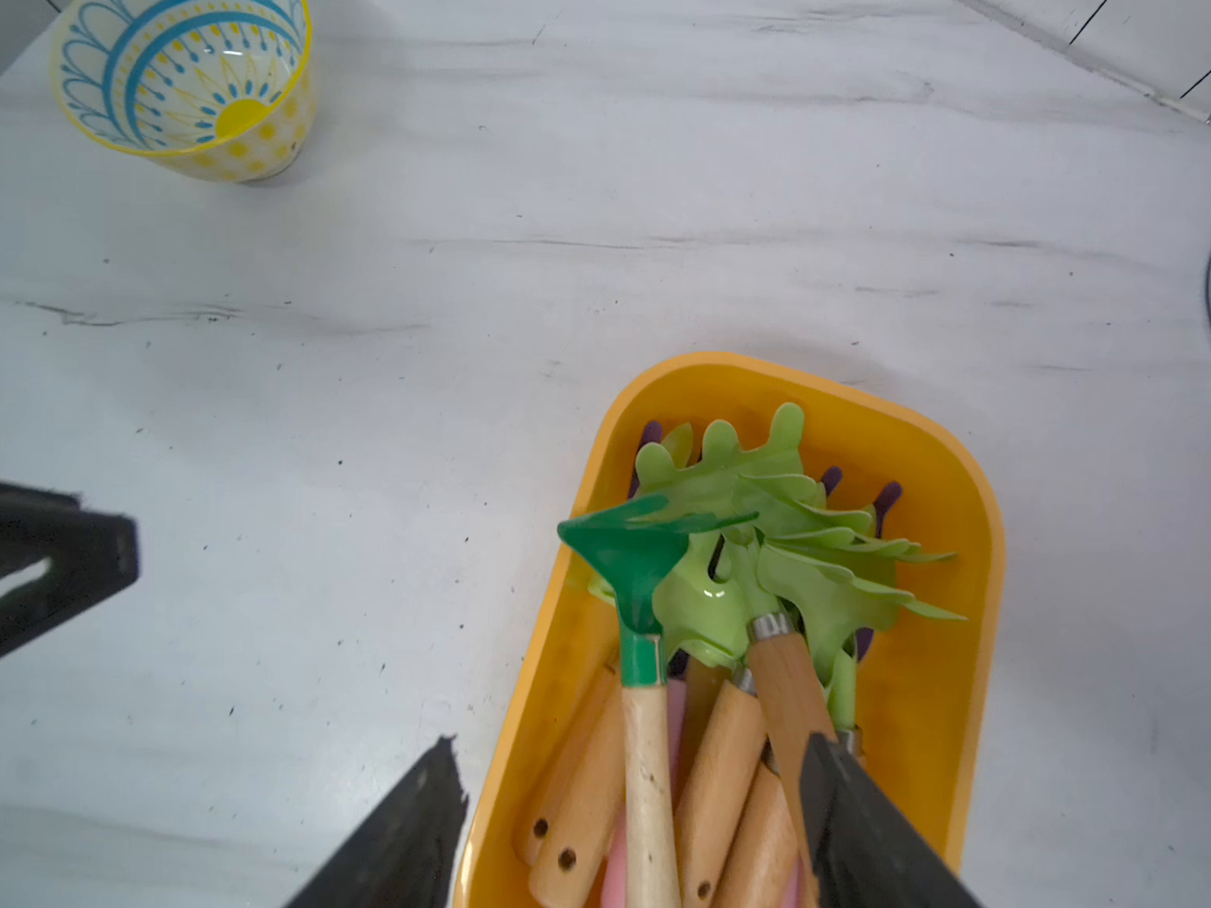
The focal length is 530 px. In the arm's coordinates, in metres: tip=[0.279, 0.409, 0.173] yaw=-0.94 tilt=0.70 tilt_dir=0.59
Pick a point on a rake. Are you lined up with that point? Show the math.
Rake: pixel (647, 783)
Spot straight below the gripper: (633, 693)
Offset right in the image ≈ 0.006 m
Offset up in the image ≈ -0.026 m
Image right, in the arm's axes = (cos(yaw), sin(yaw)) = (cos(-0.94), sin(-0.94)) = (0.590, -0.808)
Image up, in the arm's axes = (-sin(yaw), cos(yaw)) = (0.808, 0.590)
Move = offset right * image right + offset up * image up = 0.006 * (0.590, -0.808) + (-0.026) * (0.808, 0.590) = (-0.017, -0.020) m
Target = tip + move = (0.279, 0.409) + (-0.017, -0.020) = (0.262, 0.389) m
Distance to move = sqrt((-0.017)^2 + (-0.020)^2) = 0.026 m
Lined up (within 0.02 m)? 0.026 >= 0.02, so no
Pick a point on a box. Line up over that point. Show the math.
Box: pixel (981, 587)
Spot straight below the gripper: (633, 693)
Offset right in the image ≈ 0.124 m
Offset up in the image ≈ 0.034 m
Image right, in the arm's axes = (cos(yaw), sin(yaw)) = (cos(-0.94), sin(-0.94)) = (0.590, -0.808)
Image up, in the arm's axes = (-sin(yaw), cos(yaw)) = (0.808, 0.590)
Move = offset right * image right + offset up * image up = 0.124 * (0.590, -0.808) + 0.034 * (0.808, 0.590) = (0.101, -0.080) m
Target = tip + move = (0.279, 0.409) + (0.101, -0.080) = (0.380, 0.329) m
Distance to move = sqrt(0.101^2 + (-0.080)^2) = 0.129 m
Lined up to begin with (within 0.02 m)? 0.129 >= 0.02, so no
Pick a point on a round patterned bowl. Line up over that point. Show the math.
Round patterned bowl: pixel (186, 81)
Spot straight below the gripper: (633, 693)
Offset right in the image ≈ -0.268 m
Offset up in the image ≈ 0.307 m
Image right, in the arm's axes = (cos(yaw), sin(yaw)) = (cos(-0.94), sin(-0.94)) = (0.590, -0.808)
Image up, in the arm's axes = (-sin(yaw), cos(yaw)) = (0.808, 0.590)
Move = offset right * image right + offset up * image up = -0.268 * (0.590, -0.808) + 0.307 * (0.808, 0.590) = (0.090, 0.398) m
Target = tip + move = (0.279, 0.409) + (0.090, 0.398) = (0.369, 0.807) m
Distance to move = sqrt(0.090^2 + 0.398^2) = 0.408 m
Lined up to begin with (within 0.02 m)? 0.408 >= 0.02, so no
